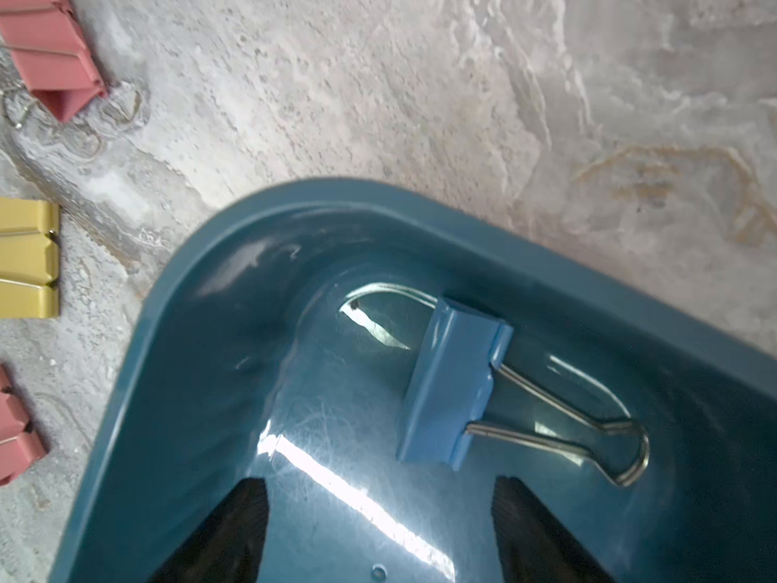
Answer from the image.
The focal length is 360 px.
### lateral delta fingertips to the yellow clip located at x=23, y=259
[a] right by 15.7 cm
[b] left by 15.7 cm
b

### What's the straight-line gap from fingertip to the pink clip located at x=62, y=80?
[a] 10.0 cm
[b] 18.9 cm
b

### in the cam frame, jaws up or down toward the yellow clip located at x=23, y=259
[a] down
[b] up
b

### What's the depth of the yellow clip located at x=23, y=259 in this frame?
[a] 15.4 cm
[b] 31.0 cm
a

